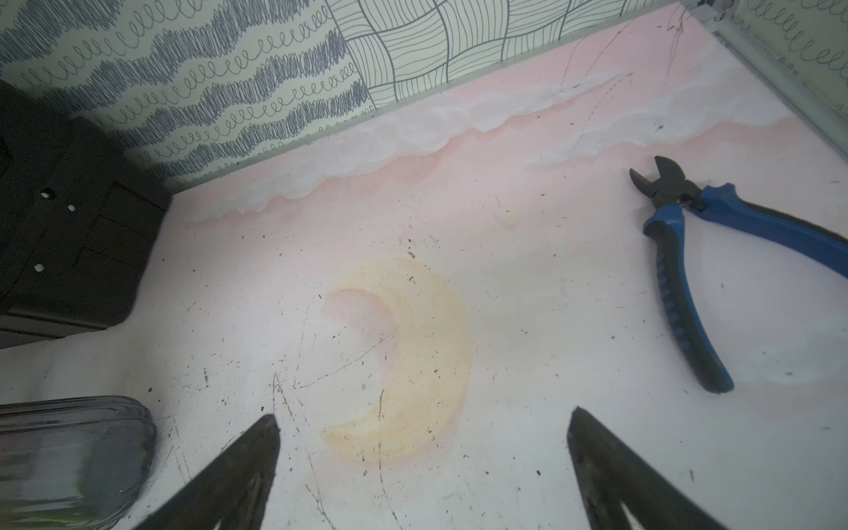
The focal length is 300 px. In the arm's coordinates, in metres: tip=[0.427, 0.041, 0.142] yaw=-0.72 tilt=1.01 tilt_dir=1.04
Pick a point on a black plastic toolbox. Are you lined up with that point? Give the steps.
Black plastic toolbox: pixel (84, 208)
Going straight down, the gripper lands at: (472, 435)
Offset right in the picture ≈ -0.384 m
Offset up in the picture ≈ 0.192 m
Picture right, in the arm's axes = (cos(yaw), sin(yaw)) = (cos(-0.72), sin(-0.72)) = (0.752, -0.659)
Picture up, in the arm's axes = (-sin(yaw), cos(yaw)) = (0.659, 0.752)
Move = offset right * picture right + offset up * picture up = -0.384 * (0.752, -0.659) + 0.192 * (0.659, 0.752) = (-0.162, 0.397) m
Goal = tip + move = (0.427, 0.041) + (-0.162, 0.397) = (0.265, 0.438) m
Distance to move = sqrt((-0.162)^2 + 0.397^2) = 0.429 m
Lined up (within 0.02 m)? 0.429 >= 0.02, so no
